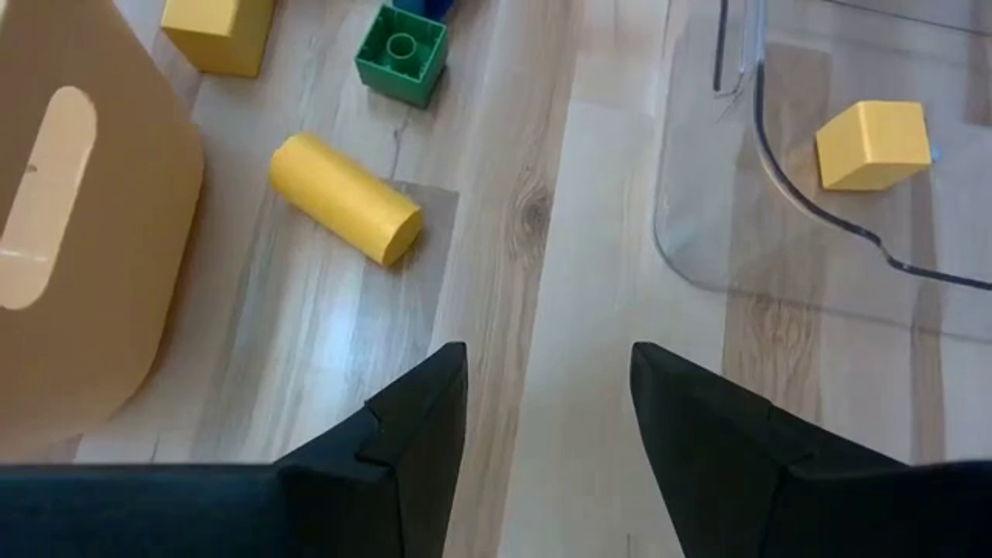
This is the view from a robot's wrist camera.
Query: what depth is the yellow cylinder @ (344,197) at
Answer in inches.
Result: Maybe 8.1 inches.
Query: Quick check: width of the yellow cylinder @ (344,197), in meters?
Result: The yellow cylinder @ (344,197): about 0.030 meters.
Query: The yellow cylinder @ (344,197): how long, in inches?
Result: Roughly 2.7 inches.
